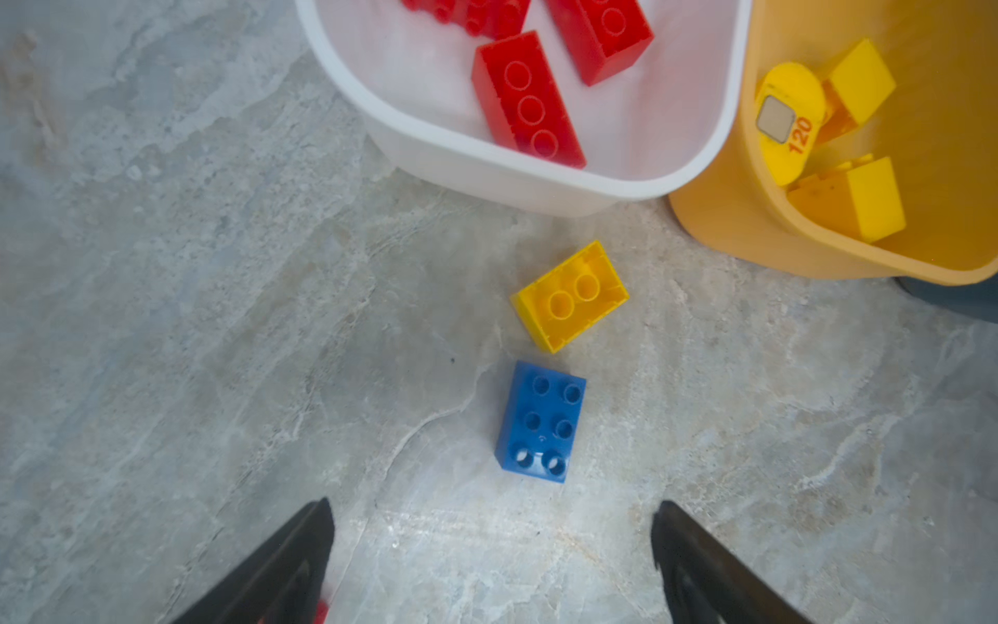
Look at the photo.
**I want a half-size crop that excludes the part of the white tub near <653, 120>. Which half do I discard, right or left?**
Right.

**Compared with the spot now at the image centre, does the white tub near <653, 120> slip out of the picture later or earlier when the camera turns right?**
Later.

